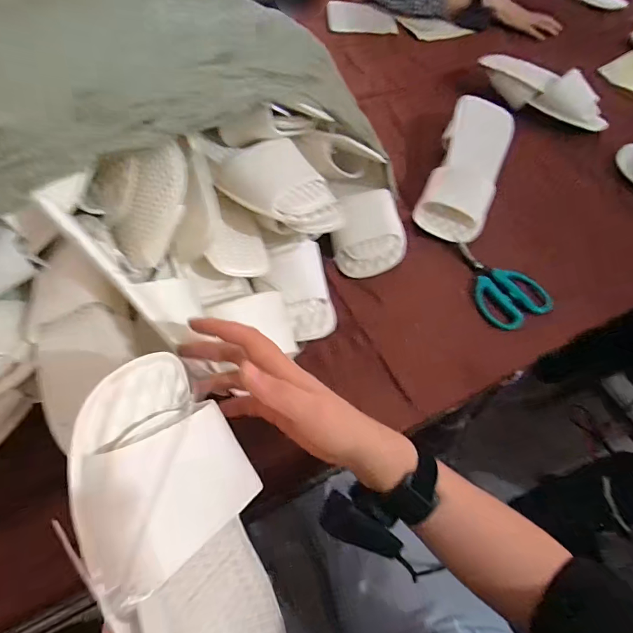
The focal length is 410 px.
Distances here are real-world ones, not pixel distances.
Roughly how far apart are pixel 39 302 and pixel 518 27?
112.3cm

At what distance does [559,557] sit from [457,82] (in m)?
0.822

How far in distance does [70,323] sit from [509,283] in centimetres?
52.2

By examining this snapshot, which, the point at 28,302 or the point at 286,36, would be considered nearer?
the point at 28,302

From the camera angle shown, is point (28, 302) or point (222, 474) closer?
point (222, 474)

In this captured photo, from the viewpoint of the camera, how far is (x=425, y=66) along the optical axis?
0.869 meters

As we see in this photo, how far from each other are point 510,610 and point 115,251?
0.475 m

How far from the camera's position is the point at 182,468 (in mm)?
242

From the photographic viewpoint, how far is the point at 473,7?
100.2 centimetres

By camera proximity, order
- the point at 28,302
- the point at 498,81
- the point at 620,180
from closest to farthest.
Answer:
the point at 28,302 → the point at 620,180 → the point at 498,81

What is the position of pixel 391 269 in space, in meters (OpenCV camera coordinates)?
(0.102, -0.064, 0.562)

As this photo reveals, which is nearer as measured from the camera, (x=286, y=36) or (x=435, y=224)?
(x=286, y=36)

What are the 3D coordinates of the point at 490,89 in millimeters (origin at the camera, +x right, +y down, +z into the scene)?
(328, -428, 774)

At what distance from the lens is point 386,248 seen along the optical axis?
56.1 cm

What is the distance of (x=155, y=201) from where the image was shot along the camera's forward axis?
0.409 m

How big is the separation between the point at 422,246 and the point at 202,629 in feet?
1.645

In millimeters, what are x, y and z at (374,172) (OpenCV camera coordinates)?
(79, -197, 562)

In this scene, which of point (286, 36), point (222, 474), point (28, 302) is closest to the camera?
point (222, 474)

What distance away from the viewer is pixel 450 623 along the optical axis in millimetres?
494

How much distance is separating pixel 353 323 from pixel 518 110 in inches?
22.33

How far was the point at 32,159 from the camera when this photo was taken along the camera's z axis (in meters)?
0.360

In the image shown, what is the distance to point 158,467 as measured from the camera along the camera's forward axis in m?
0.233

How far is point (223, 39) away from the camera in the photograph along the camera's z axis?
50.2 centimetres
